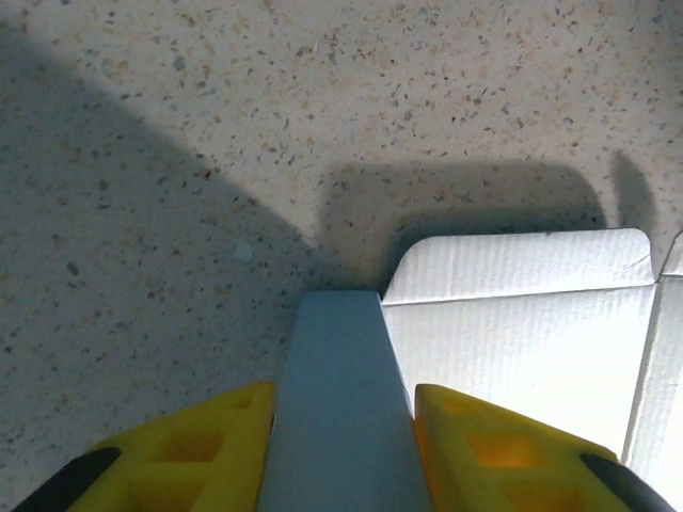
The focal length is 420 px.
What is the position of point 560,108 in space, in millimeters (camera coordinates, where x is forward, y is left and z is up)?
(171, -91, 61)

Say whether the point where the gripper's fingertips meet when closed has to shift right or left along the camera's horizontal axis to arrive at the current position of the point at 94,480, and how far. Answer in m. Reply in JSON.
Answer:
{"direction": "left", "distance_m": 0.035}

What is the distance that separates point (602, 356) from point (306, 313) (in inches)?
5.85

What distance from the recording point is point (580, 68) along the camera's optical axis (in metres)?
0.17

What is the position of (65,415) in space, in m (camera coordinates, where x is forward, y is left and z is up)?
(0.168, 0.113, -0.065)

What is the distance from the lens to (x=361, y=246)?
0.17 metres

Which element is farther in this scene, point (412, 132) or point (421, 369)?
point (421, 369)

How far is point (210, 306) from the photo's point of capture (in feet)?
0.55

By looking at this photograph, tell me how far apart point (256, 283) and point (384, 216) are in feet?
0.19

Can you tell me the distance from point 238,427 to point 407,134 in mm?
128

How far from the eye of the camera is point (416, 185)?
0.553ft

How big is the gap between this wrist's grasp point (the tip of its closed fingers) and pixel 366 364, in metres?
0.02

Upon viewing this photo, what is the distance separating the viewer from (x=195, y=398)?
0.17m

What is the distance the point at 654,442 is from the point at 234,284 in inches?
8.99

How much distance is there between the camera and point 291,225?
0.16 m

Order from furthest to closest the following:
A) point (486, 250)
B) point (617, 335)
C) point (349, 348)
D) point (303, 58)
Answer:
1. point (617, 335)
2. point (486, 250)
3. point (303, 58)
4. point (349, 348)

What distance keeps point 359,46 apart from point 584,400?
0.19 meters

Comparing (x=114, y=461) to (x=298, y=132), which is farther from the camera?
(x=298, y=132)

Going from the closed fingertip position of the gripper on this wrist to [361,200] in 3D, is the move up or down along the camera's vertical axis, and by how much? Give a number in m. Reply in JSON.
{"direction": "up", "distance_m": 0.056}

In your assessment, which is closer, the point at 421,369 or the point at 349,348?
the point at 349,348

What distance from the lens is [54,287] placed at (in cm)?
15.6

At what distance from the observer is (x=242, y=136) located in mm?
154

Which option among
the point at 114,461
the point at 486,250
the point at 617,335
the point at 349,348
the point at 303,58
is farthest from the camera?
the point at 617,335

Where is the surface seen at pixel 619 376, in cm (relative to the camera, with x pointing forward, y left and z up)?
(20.2, -13.7, -5.9)

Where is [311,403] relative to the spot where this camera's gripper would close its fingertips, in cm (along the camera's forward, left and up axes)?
(0.1, 0.8, 0.0)

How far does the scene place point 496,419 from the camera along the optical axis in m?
0.07

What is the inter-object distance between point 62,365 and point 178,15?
0.14 meters
